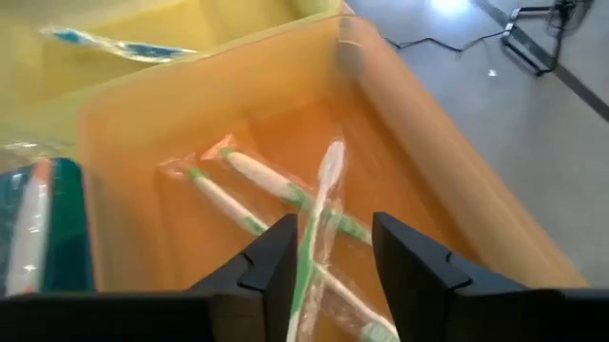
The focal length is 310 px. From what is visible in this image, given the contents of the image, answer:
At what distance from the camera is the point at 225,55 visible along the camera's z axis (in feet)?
0.636

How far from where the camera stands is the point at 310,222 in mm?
184

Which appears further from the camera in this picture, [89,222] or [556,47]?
[556,47]

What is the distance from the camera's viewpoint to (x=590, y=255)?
1.009 meters

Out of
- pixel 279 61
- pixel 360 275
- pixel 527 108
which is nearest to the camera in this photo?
pixel 360 275

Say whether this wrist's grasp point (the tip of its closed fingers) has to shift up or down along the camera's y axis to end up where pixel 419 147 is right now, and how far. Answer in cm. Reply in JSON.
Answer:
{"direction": "up", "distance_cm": 3.4}

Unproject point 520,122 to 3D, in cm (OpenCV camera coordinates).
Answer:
(87.0, -20.2, 126.9)

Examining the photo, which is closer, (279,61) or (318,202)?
(318,202)

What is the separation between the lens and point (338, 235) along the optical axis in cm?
19.3

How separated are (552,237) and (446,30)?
108.0 cm

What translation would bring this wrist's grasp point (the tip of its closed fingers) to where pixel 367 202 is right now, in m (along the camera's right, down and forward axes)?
(0.028, 0.003, 0.099)

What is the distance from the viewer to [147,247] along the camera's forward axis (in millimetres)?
192

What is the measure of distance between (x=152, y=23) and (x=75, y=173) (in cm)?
21.6

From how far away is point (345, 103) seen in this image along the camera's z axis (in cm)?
24.8

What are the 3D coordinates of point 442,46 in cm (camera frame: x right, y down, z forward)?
(64.5, -61.3, 150.4)

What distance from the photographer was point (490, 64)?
143.5 centimetres

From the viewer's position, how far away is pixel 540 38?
1.485 m

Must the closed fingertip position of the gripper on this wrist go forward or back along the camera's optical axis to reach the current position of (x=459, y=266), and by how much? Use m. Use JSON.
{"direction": "back", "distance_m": 0.043}

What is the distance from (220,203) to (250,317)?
0.162 m

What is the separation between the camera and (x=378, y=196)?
8.27 inches

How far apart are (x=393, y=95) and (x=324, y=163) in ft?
0.222

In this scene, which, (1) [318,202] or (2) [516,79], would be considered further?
(2) [516,79]

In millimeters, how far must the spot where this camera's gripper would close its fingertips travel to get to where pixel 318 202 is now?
80

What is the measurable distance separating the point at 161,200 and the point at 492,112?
142.2cm

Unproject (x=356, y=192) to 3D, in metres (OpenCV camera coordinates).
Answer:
(0.031, 0.015, 0.212)

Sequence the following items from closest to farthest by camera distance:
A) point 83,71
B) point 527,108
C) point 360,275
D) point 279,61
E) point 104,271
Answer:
1. point 104,271
2. point 360,275
3. point 279,61
4. point 83,71
5. point 527,108

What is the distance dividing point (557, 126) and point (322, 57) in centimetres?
143.8
